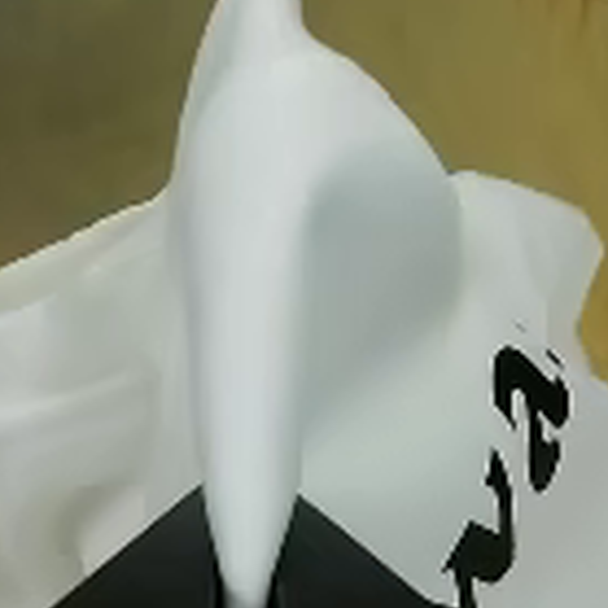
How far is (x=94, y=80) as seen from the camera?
26.87 inches

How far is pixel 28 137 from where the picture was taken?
647 millimetres

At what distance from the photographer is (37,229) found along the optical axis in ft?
1.912

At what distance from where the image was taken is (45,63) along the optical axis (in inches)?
27.76

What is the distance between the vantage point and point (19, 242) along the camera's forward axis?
0.576 m

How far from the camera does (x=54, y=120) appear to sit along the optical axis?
25.85 inches

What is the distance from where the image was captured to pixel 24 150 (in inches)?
25.09
